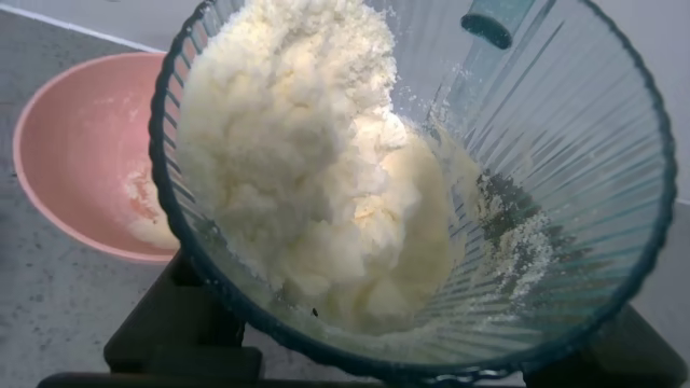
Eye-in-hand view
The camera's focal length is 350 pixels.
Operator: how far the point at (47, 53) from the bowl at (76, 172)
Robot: The distance is about 13.2 cm.
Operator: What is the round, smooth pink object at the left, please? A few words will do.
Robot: A pink bowl
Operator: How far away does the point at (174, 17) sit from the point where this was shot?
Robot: It's 29.2 cm away.
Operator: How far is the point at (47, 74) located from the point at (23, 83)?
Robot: Somewhere around 1.8 cm.
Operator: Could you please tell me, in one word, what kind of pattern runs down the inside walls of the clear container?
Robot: Ridges
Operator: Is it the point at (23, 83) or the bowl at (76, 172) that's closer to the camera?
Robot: Should be the bowl at (76, 172).
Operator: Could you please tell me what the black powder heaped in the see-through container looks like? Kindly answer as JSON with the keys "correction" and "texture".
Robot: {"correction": "The heaped powder is white, not black.", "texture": "clumpy"}
